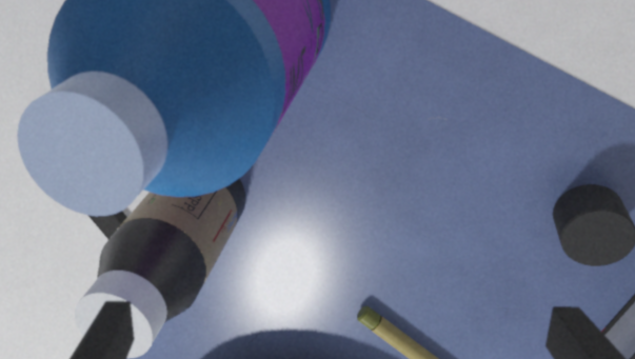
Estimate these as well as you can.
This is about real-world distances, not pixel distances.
How far off is the point at x=628, y=333 from the point at x=32, y=280? -> It's about 0.314 metres.
i need the depth for the cylinder @ x=594, y=225 -> About 0.237 metres from the camera.
Could you estimate how far the point at x=594, y=246 is from the camera? -> The camera is 0.241 metres from the point at x=594, y=246.
Find the distance between the bottle @ x=174, y=70 and the camera. -> 0.136 metres.
Of the two, the point at x=209, y=218 and the point at x=150, y=139, which is closest to the camera? -> The point at x=150, y=139 is the nearer one.
In terms of distance to the camera, which is greater: the point at x=32, y=280 or the point at x=469, y=163? -> Probably the point at x=32, y=280.
If I'm looking through this camera, how far away is the point at x=628, y=333? -> Approximately 0.269 metres.
